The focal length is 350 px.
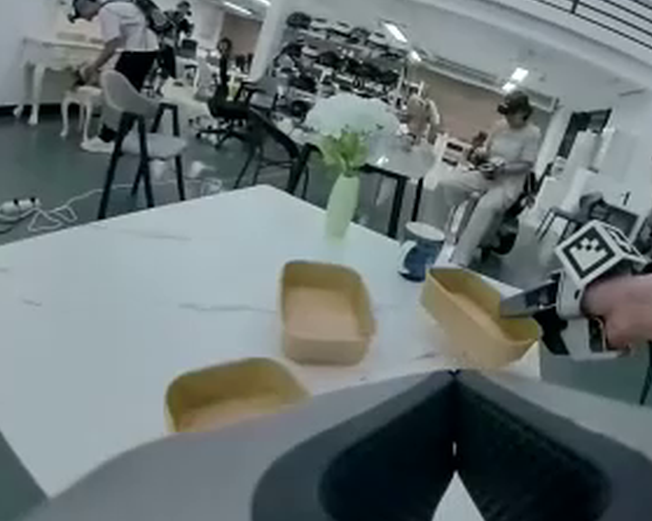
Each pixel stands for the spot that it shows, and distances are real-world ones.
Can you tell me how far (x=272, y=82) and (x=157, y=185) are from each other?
2.756m

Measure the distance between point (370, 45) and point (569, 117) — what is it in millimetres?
3039

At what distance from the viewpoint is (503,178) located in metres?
2.199

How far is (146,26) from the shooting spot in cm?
248.9

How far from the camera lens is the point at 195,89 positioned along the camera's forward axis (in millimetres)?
3941

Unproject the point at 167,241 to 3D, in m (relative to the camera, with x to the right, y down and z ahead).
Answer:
(-0.255, -0.025, 0.584)

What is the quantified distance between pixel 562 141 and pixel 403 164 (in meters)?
3.870

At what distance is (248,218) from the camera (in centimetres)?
72.6

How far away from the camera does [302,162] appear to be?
1799 mm

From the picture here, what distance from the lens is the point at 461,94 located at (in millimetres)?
4280

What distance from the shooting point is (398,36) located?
4.215 metres

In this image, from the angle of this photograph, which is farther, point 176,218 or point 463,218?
point 463,218

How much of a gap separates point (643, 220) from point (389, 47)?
3726 millimetres

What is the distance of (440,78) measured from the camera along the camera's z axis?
431.4cm

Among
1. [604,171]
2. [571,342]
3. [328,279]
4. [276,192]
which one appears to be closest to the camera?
[571,342]

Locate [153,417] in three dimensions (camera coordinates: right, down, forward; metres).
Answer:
(-0.162, 0.142, 0.324)

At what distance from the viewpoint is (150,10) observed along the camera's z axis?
2436 mm

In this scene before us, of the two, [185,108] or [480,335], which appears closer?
[480,335]

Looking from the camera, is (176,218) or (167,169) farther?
(167,169)

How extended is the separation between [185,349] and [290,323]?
12.7 centimetres

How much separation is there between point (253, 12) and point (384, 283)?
18.793 ft

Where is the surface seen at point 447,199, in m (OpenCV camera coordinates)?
(0.865, -0.436, 2.424)

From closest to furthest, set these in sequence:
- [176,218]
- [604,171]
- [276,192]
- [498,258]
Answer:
[176,218]
[276,192]
[498,258]
[604,171]
